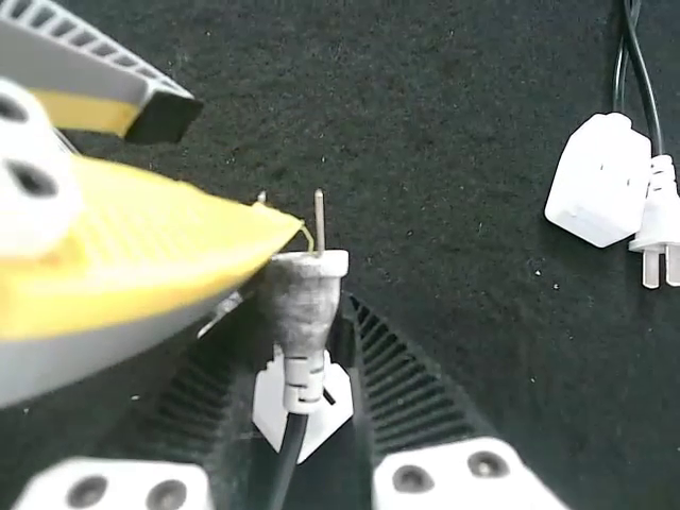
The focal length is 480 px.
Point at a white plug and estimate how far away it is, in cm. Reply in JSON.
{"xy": [596, 201], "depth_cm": 18.4}
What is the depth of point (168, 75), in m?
0.184
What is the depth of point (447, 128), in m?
0.203
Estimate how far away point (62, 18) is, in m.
0.080
